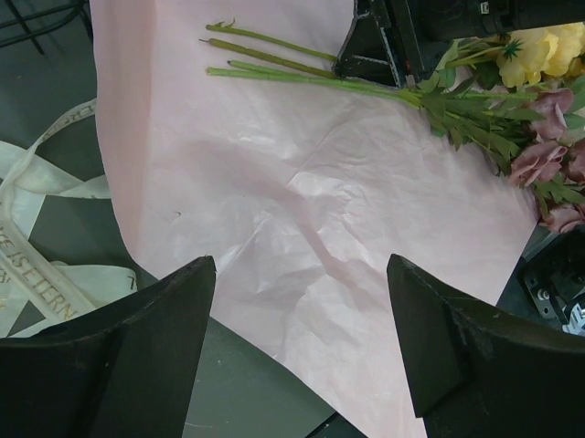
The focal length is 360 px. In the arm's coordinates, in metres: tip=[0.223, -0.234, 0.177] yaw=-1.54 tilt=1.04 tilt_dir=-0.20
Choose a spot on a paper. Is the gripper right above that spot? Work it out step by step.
Paper: at (297, 182)
Where the gripper would land: (237, 264)
Error right in the picture ≈ 0.056 m
Error up in the picture ≈ 0.073 m
Picture right, in the arm's axes = (cos(yaw), sin(yaw)) = (cos(-1.54), sin(-1.54)) = (0.031, -1.000)
Picture up, in the arm's axes = (-sin(yaw), cos(yaw)) = (1.000, 0.031)
Move = error right × picture right + error up × picture up = 0.056 × (0.031, -1.000) + 0.073 × (1.000, 0.031) = (0.075, -0.054) m
New position = tip + move = (0.223, -0.234) + (0.075, -0.054) = (0.298, -0.288) m
Distance to move = √(0.075² + (-0.054)²) = 0.092 m
Lined up (within 0.02 m)? 0.092 ≥ 0.02, so no
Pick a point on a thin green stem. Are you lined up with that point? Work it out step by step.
Thin green stem: at (216, 27)
Where the gripper would land: (237, 264)
Error right in the picture ≈ -0.021 m
Error up in the picture ≈ 0.202 m
Picture right, in the arm's axes = (cos(yaw), sin(yaw)) = (cos(-1.54), sin(-1.54)) = (0.031, -1.000)
Picture up, in the arm's axes = (-sin(yaw), cos(yaw)) = (1.000, 0.031)
Move = error right × picture right + error up × picture up = -0.021 × (0.031, -1.000) + 0.202 × (1.000, 0.031) = (0.201, 0.027) m
New position = tip + move = (0.223, -0.234) + (0.201, 0.027) = (0.424, -0.207) m
Distance to move = √(0.201² + 0.027²) = 0.203 m
Lined up (within 0.02 m)? 0.203 ≥ 0.02, so no
